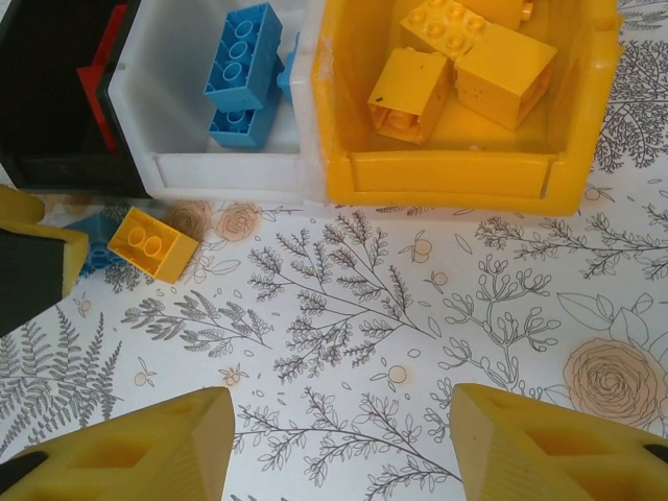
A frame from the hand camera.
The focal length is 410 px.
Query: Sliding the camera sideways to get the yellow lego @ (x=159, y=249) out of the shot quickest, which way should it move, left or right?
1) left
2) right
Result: 2) right
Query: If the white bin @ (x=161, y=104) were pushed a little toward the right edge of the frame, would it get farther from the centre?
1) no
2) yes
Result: 1) no
